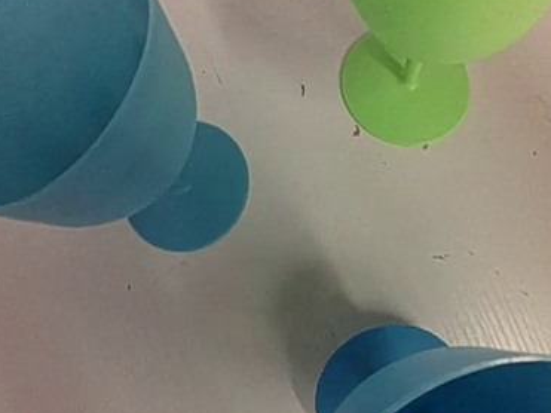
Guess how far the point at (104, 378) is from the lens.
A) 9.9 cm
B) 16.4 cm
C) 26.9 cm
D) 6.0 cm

C

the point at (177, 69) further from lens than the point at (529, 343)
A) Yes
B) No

B

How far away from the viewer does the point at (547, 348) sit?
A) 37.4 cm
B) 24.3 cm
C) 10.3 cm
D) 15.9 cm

B

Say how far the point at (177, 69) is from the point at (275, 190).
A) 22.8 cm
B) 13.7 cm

B

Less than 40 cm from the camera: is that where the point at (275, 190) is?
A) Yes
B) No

A

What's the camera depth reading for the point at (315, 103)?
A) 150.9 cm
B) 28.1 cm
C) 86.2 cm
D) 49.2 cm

B

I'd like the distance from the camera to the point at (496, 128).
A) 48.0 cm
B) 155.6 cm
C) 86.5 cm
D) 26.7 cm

D

